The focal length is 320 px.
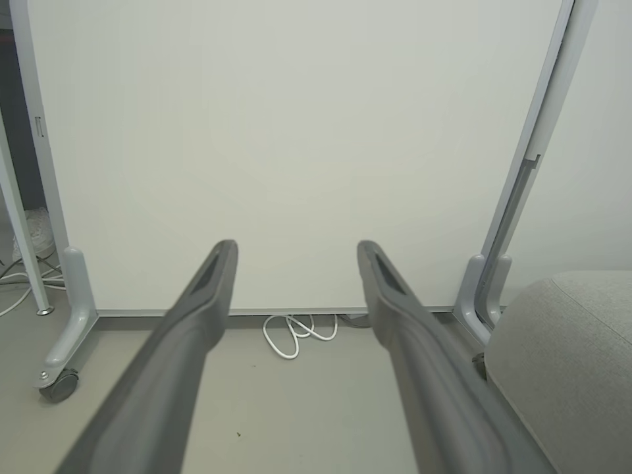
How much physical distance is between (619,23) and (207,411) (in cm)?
115.5

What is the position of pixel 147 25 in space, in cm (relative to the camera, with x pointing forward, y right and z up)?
(52.6, -28.8, 36.4)

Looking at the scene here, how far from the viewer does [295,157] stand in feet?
2.18

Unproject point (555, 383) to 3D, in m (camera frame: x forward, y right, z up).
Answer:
(0.494, 0.367, -0.225)

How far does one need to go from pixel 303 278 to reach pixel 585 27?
0.80 m

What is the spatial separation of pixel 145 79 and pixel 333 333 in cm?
72.4

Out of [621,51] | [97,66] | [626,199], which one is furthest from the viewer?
[626,199]

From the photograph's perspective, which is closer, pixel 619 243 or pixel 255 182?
pixel 255 182

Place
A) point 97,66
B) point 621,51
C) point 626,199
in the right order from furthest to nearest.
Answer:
point 626,199
point 621,51
point 97,66

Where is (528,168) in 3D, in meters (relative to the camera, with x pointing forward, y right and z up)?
(0.754, 0.503, 0.161)

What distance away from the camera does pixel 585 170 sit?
77.3 centimetres

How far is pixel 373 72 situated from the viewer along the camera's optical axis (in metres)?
0.61

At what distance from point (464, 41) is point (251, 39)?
40.7cm

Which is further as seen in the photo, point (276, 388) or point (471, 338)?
point (471, 338)

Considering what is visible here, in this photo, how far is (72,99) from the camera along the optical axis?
0.56 metres

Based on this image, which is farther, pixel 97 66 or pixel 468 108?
pixel 468 108

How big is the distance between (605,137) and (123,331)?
1264 millimetres

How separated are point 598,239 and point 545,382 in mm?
591

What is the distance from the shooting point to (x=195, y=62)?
22.11 inches

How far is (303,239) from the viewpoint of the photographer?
74.9cm

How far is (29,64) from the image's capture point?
0.52 m

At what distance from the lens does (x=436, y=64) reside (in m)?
0.62

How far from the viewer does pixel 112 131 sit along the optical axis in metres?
0.59
